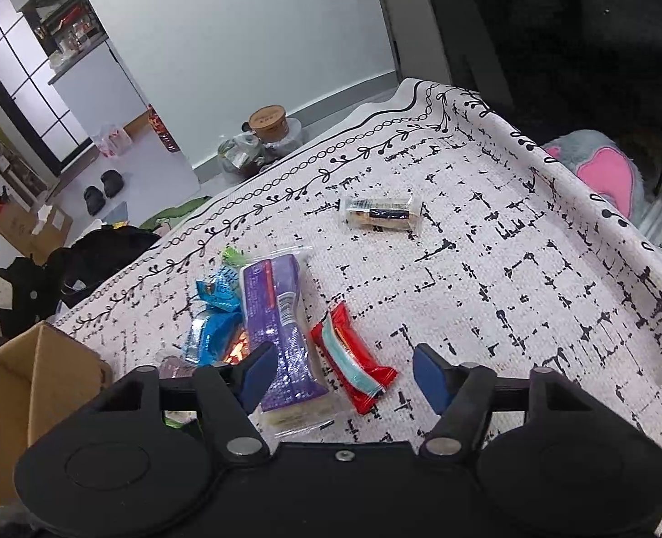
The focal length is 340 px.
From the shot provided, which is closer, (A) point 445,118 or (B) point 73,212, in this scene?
(A) point 445,118

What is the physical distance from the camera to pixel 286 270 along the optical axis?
0.220 metres

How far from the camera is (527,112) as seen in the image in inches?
7.90

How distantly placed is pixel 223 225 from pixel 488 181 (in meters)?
0.239

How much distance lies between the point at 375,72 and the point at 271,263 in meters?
1.256

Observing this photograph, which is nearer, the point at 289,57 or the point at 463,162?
the point at 463,162

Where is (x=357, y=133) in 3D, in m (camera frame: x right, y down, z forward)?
(0.026, -0.136, 0.322)

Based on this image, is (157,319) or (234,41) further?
(234,41)

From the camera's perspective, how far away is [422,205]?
0.826 ft

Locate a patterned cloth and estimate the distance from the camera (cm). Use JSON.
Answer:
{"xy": [494, 248], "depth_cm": 21.0}

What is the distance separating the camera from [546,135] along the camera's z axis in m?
0.204

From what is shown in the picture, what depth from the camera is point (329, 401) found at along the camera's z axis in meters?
0.191

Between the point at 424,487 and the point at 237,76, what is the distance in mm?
1268

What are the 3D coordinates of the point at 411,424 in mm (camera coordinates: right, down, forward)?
(45, 88, 174)

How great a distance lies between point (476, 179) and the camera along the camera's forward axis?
0.790ft

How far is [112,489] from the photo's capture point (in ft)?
0.124

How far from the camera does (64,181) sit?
6.810ft

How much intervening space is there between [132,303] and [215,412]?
30.4cm
